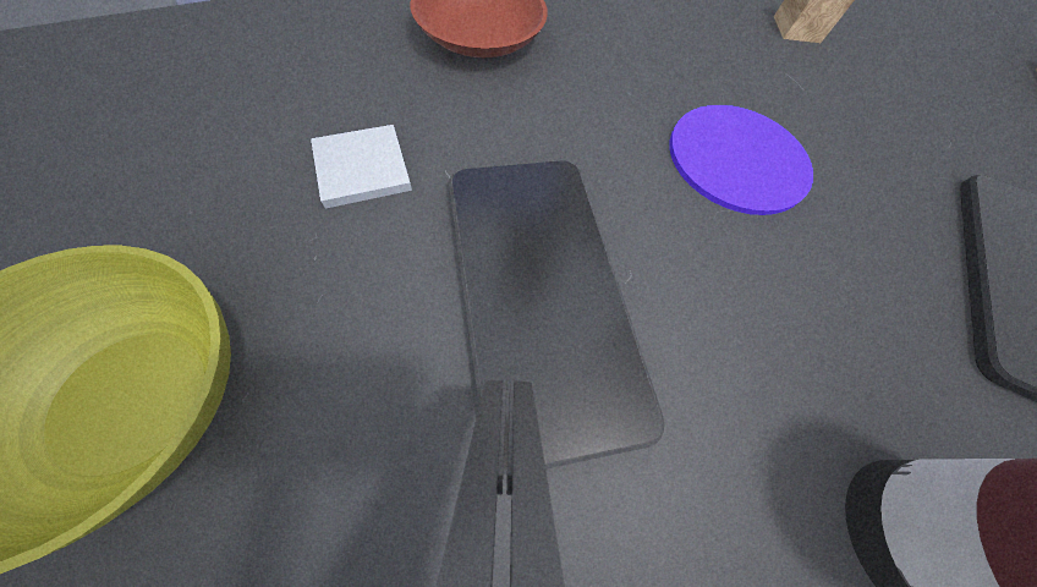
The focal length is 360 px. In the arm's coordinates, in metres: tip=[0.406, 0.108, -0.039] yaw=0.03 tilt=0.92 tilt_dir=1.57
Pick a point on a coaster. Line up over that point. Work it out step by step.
Coaster: at (741, 159)
Going straight down, the gripper lands at: (503, 408)
Gap right in the picture ≈ 0.141 m
Gap up in the picture ≈ 0.152 m
Picture right, in the arm's axes = (cos(yaw), sin(yaw)) = (cos(0.03), sin(0.03)) = (1.000, 0.030)
Picture up, in the arm's axes = (-sin(yaw), cos(yaw)) = (-0.030, 1.000)
Move = gap right × picture right + gap up × picture up = 0.141 × (1.000, 0.030) + 0.152 × (-0.030, 1.000) = (0.136, 0.156) m
Target = tip + move = (0.406, 0.108) + (0.136, 0.156) = (0.542, 0.264) m
Length of the move = √(0.136² + 0.156²) = 0.207 m
Lined up already (within 0.02 m)? 0.207 ≥ 0.02, so no
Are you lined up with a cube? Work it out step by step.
Cube: at (810, 18)
Going straight down, the gripper lands at: (503, 408)
Gap right in the picture ≈ 0.224 m
Gap up in the picture ≈ 0.293 m
Picture right, in the arm's axes = (cos(yaw), sin(yaw)) = (cos(0.03), sin(0.03)) = (1.000, 0.030)
Picture up, in the arm's axes = (-sin(yaw), cos(yaw)) = (-0.030, 1.000)
Move = gap right × picture right + gap up × picture up = 0.224 × (1.000, 0.030) + 0.293 × (-0.030, 1.000) = (0.215, 0.300) m
Target = tip + move = (0.406, 0.108) + (0.215, 0.300) = (0.621, 0.408) m
Length of the move = √(0.215² + 0.300²) = 0.369 m
Lined up (within 0.02 m)? 0.369 ≥ 0.02, so no
